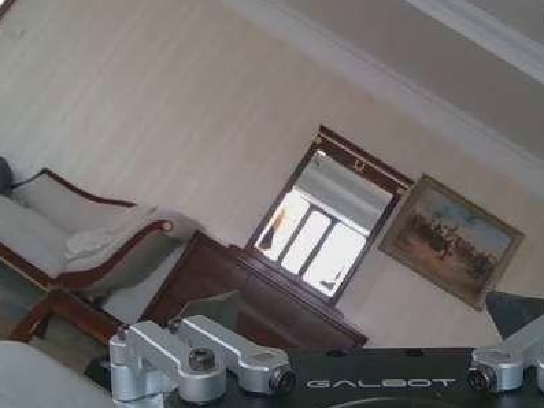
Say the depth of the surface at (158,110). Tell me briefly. The surface at (158,110) is at a depth of 3.79 m.
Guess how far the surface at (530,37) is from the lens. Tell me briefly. Relative to the camera, the surface at (530,37) sits at a depth of 2.57 m.
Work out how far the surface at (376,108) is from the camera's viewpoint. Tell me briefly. The z-distance from the camera to the surface at (376,108) is 3.70 m.
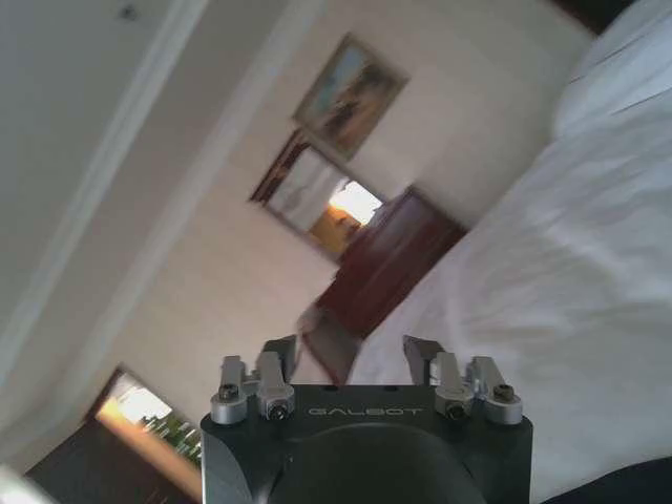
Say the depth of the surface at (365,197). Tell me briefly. The surface at (365,197) is at a depth of 3.40 m.
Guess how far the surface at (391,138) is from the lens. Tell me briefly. Relative to the camera, the surface at (391,138) sits at a depth of 3.29 m.
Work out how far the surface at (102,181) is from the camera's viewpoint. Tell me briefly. The z-distance from the camera to the surface at (102,181) is 2.73 m.
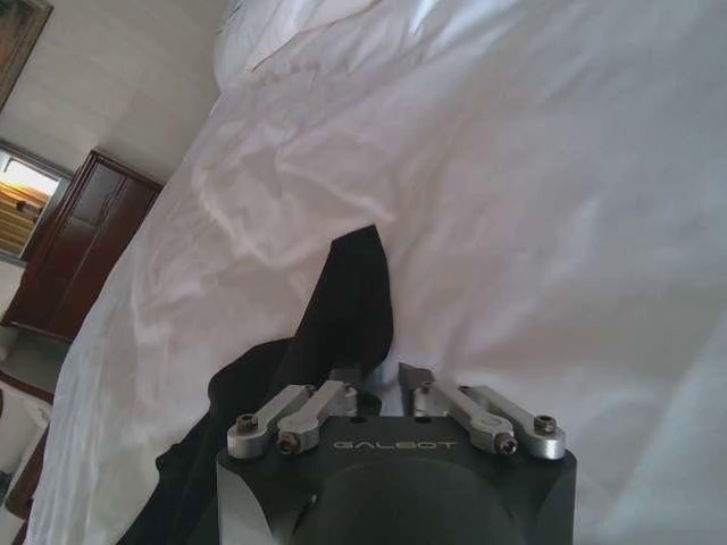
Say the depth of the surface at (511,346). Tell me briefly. The surface at (511,346) is at a depth of 0.21 m.
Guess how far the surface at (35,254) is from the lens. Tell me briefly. Relative to the camera, the surface at (35,254) sits at a depth of 2.60 m.
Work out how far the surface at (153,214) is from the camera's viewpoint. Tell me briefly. The z-distance from the camera to the surface at (153,214) is 1.22 m.
